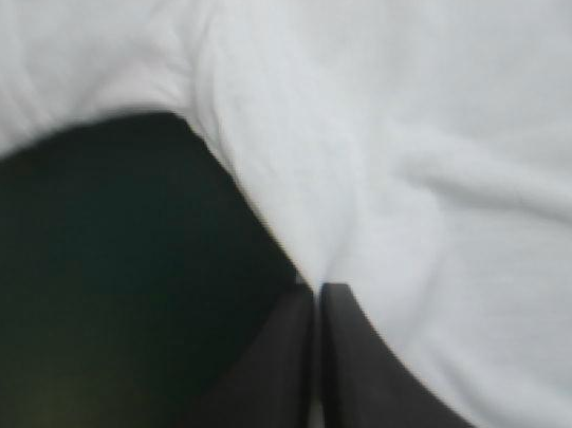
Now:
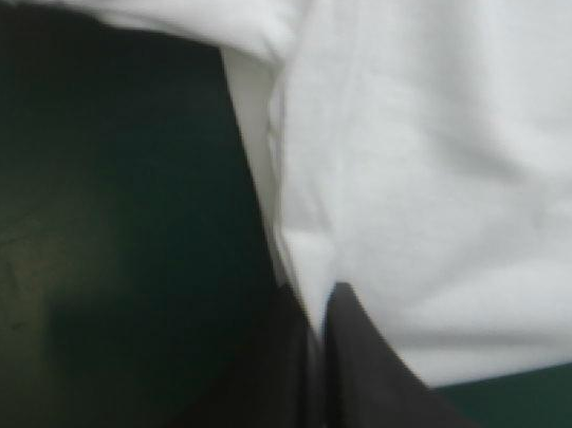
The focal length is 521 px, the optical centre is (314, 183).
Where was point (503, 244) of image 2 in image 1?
out of view
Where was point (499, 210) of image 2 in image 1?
out of view
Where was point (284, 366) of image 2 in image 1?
on the gripper
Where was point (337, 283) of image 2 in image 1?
moved
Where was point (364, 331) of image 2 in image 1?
on the gripper
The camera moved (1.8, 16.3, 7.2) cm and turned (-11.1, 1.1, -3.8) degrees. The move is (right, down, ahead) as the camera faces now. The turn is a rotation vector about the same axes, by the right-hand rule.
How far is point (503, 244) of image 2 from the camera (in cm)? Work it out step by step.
In image 1: out of view, so can't triangulate
Estimated depth ≈ 12.5 cm
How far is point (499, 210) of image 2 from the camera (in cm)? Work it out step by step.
In image 1: out of view, so can't triangulate
Estimated depth ≈ 12.4 cm
